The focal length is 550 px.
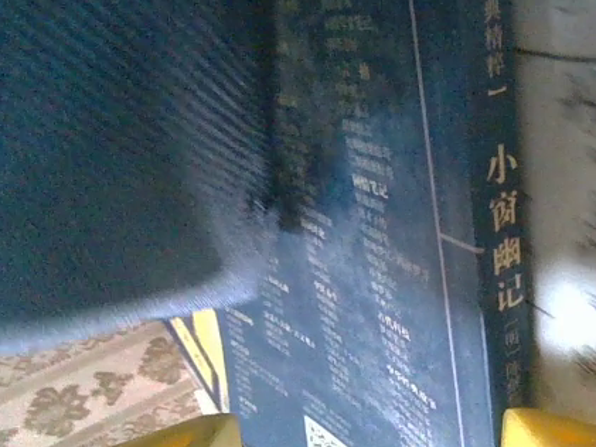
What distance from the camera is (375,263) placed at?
0.347 ft

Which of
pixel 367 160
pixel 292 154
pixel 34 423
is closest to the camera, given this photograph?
pixel 367 160

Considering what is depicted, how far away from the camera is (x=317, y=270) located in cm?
12.7

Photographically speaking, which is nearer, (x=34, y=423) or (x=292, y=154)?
(x=292, y=154)

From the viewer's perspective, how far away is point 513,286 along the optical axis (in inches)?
3.33

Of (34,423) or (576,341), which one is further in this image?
(34,423)

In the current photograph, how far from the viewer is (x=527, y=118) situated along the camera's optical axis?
7.2 centimetres

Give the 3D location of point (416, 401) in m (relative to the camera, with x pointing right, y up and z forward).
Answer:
(0.024, -0.036, 0.111)

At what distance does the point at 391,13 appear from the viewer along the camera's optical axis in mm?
79

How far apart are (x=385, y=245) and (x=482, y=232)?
0.078 ft

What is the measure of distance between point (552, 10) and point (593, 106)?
1.2 cm

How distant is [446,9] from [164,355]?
2.402 feet

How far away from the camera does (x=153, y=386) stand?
0.746 m

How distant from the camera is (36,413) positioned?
2.273ft

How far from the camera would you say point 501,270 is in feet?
0.273

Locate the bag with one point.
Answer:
(62,99)

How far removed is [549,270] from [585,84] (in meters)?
0.030

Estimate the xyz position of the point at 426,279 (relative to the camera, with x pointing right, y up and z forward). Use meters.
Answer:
(0.022, -0.010, 0.094)
